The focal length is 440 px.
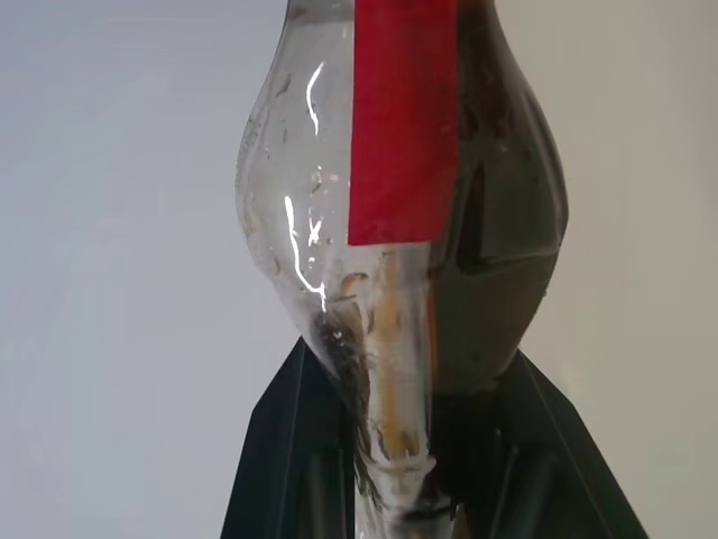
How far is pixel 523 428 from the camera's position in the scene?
0.065m

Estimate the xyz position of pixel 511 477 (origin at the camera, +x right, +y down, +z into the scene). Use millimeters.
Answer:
(22, 30, 64)

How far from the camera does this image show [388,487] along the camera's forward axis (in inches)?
2.74

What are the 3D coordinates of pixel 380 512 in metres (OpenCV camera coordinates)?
(0.004, 0.040, 0.073)

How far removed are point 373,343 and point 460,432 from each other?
0.022 metres

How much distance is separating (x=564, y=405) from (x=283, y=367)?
0.046 m

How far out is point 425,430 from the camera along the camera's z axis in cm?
6.6

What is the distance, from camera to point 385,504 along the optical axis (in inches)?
2.82

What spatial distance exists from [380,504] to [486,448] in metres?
0.020

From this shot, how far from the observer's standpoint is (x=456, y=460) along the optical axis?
0.070 meters

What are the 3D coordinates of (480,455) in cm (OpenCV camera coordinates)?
(1.9, 2.9, 6.9)

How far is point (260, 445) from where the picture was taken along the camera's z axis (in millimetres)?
62

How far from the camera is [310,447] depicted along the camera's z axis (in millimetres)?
60

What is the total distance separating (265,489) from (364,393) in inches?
0.71

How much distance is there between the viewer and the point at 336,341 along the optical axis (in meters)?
0.064

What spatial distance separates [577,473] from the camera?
0.199ft

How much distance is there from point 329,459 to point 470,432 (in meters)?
0.024
